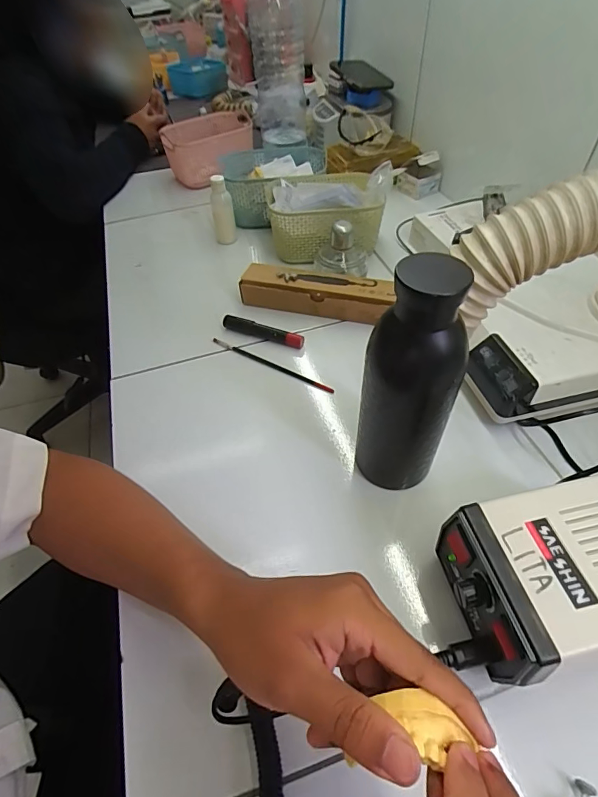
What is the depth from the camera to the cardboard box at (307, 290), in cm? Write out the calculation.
Opposite edges: (238, 284), (391, 305)
Actual size across the view ≈ 20.4 cm
Size in the image = √((391 − 238)² + (305 − 284)²) = 154 px
Focal length ≈ 420 px
Distance = focal length × actual size ÷ size in the image = 420 × 20.4 ÷ 154 = 55.6 cm
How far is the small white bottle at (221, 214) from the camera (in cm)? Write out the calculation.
Opposite edges: (217, 174), (227, 245)
Actual size across the view ≈ 11.2 cm
Size in the image = √((227 − 217)² + (245 − 174)²) = 72 px
Distance = focal length × actual size ÷ size in the image = 420 × 11.2 ÷ 72 = 65.3 cm
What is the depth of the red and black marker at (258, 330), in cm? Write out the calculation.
Opposite edges: (222, 320), (304, 344)
Actual size across the view ≈ 10.7 cm
Size in the image = √((304 − 222)² + (344 − 320)²) = 85 px
Distance = focal length × actual size ÷ size in the image = 420 × 10.7 ÷ 85 = 52.9 cm
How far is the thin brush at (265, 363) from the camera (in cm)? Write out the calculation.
Opposite edges: (212, 340), (333, 392)
Actual size across the view ≈ 16.0 cm
Size in the image = √((333 − 212)² + (392 − 340)²) = 132 px
Distance = focal length × actual size ÷ size in the image = 420 × 16.0 ÷ 132 = 50.9 cm
